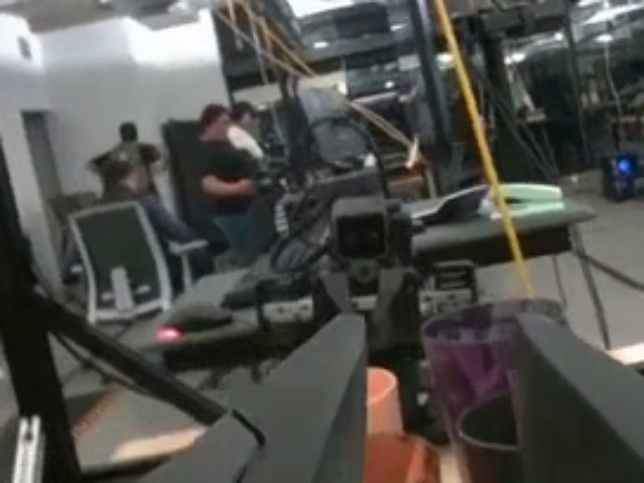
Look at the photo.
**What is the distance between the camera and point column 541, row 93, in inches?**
That's 240.3 in.

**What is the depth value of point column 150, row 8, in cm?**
I'd estimate 551.1 cm.

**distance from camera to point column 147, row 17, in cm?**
That's 564.7 cm.

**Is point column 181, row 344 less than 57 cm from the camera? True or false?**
false

